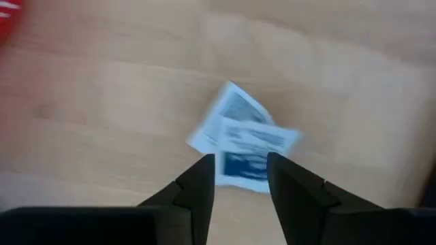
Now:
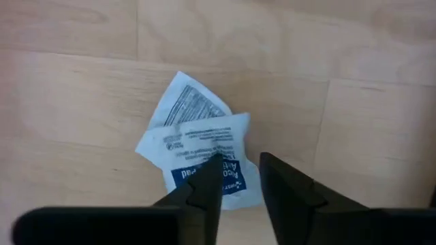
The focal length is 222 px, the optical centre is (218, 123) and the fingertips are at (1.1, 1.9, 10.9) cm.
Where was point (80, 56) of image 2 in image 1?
[152, 66]
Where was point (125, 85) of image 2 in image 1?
[186, 90]
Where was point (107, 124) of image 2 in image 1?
[168, 119]
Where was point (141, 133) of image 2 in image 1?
[195, 127]
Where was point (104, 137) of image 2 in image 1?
[165, 129]
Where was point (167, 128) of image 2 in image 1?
[218, 124]
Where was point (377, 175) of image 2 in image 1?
[381, 167]
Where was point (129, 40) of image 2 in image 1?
[193, 55]
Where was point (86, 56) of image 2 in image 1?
[156, 66]
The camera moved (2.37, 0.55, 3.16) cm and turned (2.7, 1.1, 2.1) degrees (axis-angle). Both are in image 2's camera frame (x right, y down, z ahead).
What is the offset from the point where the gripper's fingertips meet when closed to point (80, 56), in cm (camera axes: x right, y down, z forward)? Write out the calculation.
In image 1: (152, 66)
Lens distortion: small
Corrected for the turn = (152, 66) rotated by (-2.7, -1.1, -2.1) degrees = (146, 79)
Disparity in x = 146 - 80 = 66 px
Pixels from centre = 146 - 218 = -72 px
Depth = (focal length * move right - pixels from centre * move ahead) / disparity = (222 * 2.37 - (-72) * 3.16) / 66 = (526.14 - (-227.52)) / 66 = 753.66 / 66 = 11.4 cm
Right of the camera = (x - centre x) * depth / focal length = (80 - 218) * 11.4 / 222 = -7.1 cm
Down from the camera = (y - centre y) * depth / focal length = (56 - 123) * 11.4 / 222 = -3.4 cm
Offset = (right, down, depth) - fingertips = (-7.1, -3.4, 11.4) - (1.1, 1.9, 10.9) = (-8.2, -5.3, 0.5) cm
If I closed now, would that point be between the fingertips? no
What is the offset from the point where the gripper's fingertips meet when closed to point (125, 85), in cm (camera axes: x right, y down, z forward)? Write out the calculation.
In image 1: (186, 90)
Lens distortion: small
Corrected for the turn = (186, 90) rotated by (-2.7, -1.1, -2.1) degrees = (181, 102)
Disparity in x = 181 - 125 = 56 px
Pixels from centre = 181 - 218 = -37 px
Depth = (focal length * move right - pixels from centre * move ahead) / disparity = (222 * 2.37 - (-37) * 3.16) / 56 = (526.14 - (-116.92)) / 56 = 643.06 / 56 = 11.5 cm
Right of the camera = (x - centre x) * depth / focal length = (125 - 218) * 11.5 / 222 = -4.8 cm
Down from the camera = (y - centre y) * depth / focal length = (85 - 123) * 11.5 / 222 = -2.0 cm
Offset = (right, down, depth) - fingertips = (-4.8, -2.0, 11.5) - (1.1, 1.9, 10.9) = (-5.9, -3.9, 0.6) cm
If I closed now, would that point be between the fingertips? no
